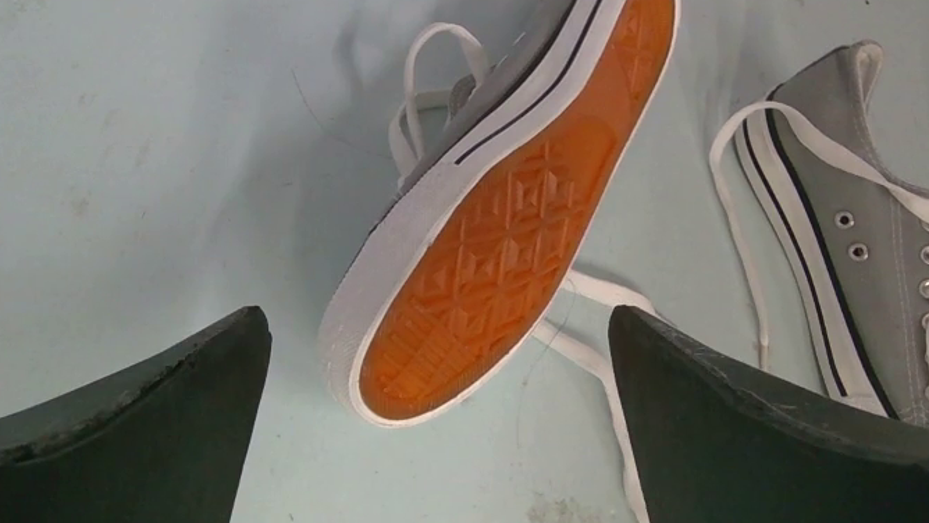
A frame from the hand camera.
Q1. Work out how far left or right the shoe @ (911, 340) is from the claw.
A1. Right: 22.7 cm.

Q2. Work out how far left or right the orange sole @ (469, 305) is from the claw.
A2. Right: 1.3 cm.

Q3. Teleop check — nudging the hand 1.8 cm forward, would it still be short of the orange sole?
A3. Yes.

Q4. Distance from the jaw tips to the shoe @ (911, 340) along the approach axis?
A4. About 6.4 cm.

